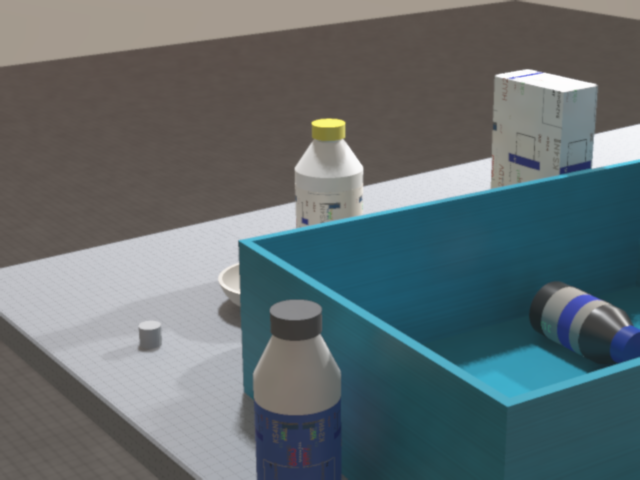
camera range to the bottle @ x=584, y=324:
91 centimetres
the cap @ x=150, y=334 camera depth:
96 centimetres
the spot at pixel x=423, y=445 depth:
68 centimetres
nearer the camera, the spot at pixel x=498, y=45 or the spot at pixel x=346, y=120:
The spot at pixel x=346, y=120
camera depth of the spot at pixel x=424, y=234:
93 centimetres
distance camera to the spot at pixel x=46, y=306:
105 centimetres
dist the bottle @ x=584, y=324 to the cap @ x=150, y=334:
34 centimetres
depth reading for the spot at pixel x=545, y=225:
99 centimetres
